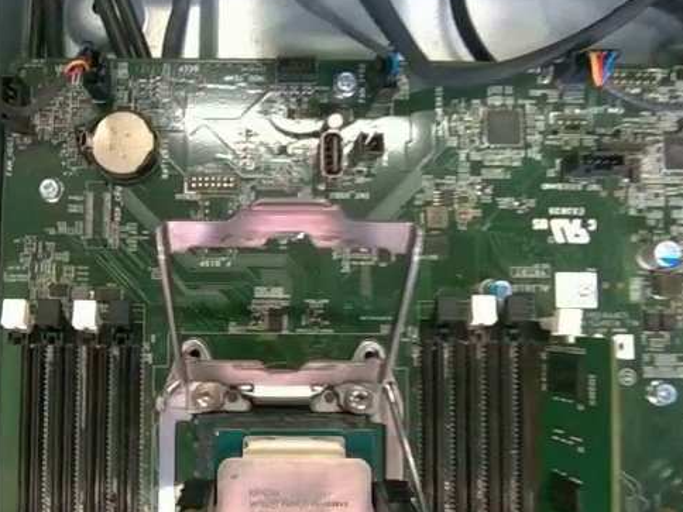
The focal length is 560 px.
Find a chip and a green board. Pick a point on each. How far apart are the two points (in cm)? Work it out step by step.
Chip: at (504, 122), depth ≈ 18.1 cm
Green board: at (479, 165), depth ≈ 18.0 cm
Difference across the image ≈ 1.7 cm
Depth difference = 18.1 - 18.0 = 0.1 cm
Distance = sqrt(difference across the image^2 + depth difference^2) = sqrt(1.7^2 + 0.1^2) = 1.7 cm
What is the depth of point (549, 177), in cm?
18.0
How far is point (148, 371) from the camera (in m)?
0.175
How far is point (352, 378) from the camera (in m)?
0.172
